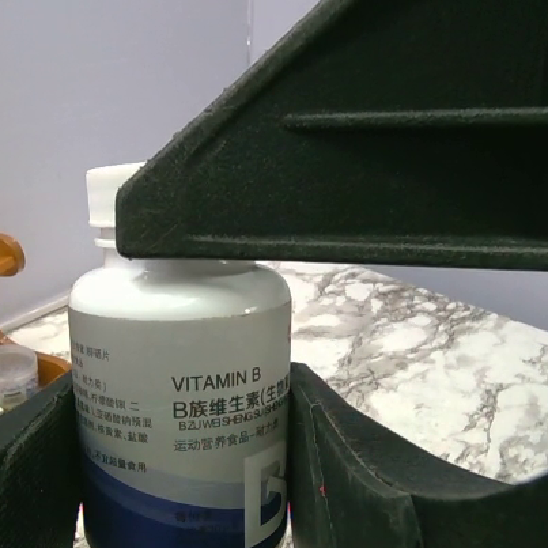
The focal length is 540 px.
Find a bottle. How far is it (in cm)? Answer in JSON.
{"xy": [180, 341], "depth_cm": 9.9}
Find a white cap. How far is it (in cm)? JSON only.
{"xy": [105, 180], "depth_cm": 10.3}
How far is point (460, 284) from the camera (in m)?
0.772
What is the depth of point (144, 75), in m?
0.742
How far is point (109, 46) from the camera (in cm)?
68.7
